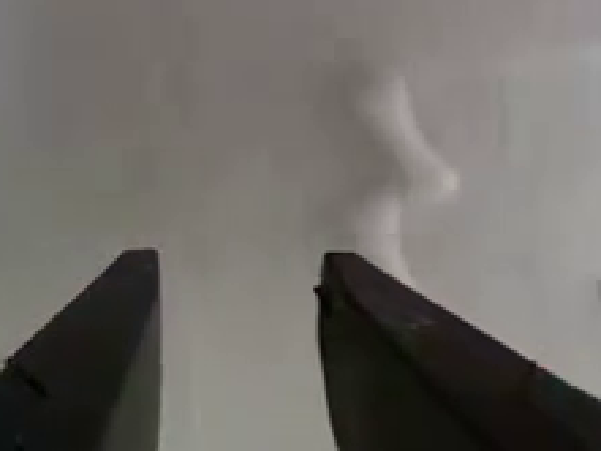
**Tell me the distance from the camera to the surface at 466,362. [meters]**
roughly 0.081 meters

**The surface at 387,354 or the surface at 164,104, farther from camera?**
the surface at 164,104

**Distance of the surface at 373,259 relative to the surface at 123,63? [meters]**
roughly 0.056 meters

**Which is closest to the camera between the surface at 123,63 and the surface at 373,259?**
the surface at 123,63

